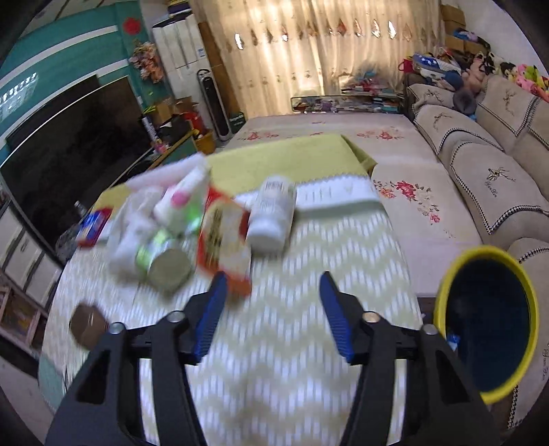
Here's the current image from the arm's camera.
**camera to the surface at (156, 180) distance pls
I need it in millimetres. Format: JSON**
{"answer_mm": 298}

**camera to the surface at (371, 256) distance pls
I need it in millimetres. Format: JSON**
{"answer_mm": 196}

**camera to the surface at (107, 162) distance pls
I need it in millimetres. Format: JSON**
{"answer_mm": 1360}

**camera to the surface at (160, 284) distance pls
I need it in millimetres. Format: JSON**
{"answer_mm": 200}

**camera to the surface at (217, 246) distance pls
I need it in millimetres. Format: JSON**
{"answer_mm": 183}

**camera to the surface at (300, 83) distance pls
I need it in millimetres. Format: JSON**
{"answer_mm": 2180}

